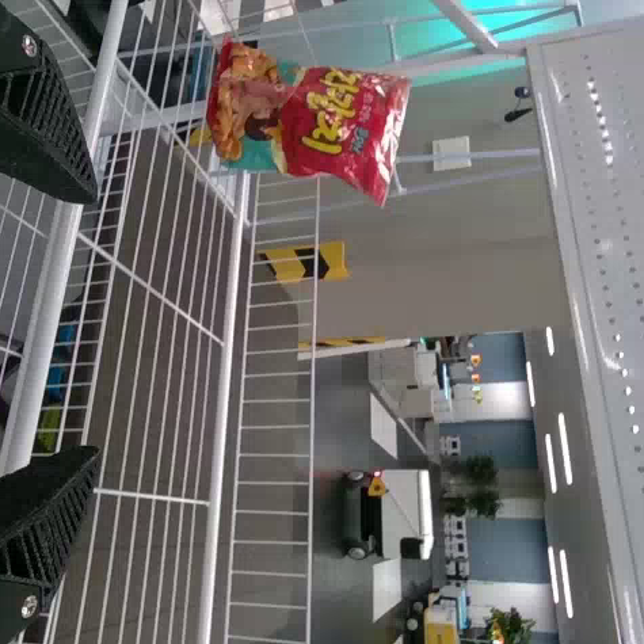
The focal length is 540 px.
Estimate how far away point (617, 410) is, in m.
0.443
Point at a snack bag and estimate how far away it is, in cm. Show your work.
Pixel: (290, 118)
Edge pixels: (209, 103), (397, 142)
Apparent span = sqrt((397 - 209)**2 + (142 - 103)**2) = 192 px
Real span ~ 20.8 cm
Depth = focal length * real span / apparent span = 540 * 20.8 / 192 = 58.5 cm
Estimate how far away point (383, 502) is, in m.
4.565
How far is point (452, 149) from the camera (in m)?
1.749
